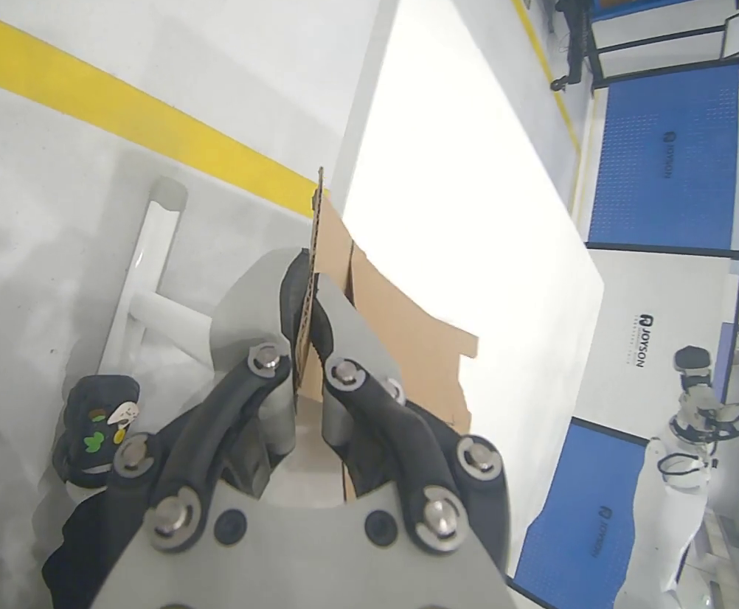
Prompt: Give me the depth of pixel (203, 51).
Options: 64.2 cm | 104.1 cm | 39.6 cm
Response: 64.2 cm

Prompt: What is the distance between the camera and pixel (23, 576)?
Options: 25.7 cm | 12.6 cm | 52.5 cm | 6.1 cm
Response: 52.5 cm

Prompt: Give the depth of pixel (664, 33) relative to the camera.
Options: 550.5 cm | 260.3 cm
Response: 260.3 cm

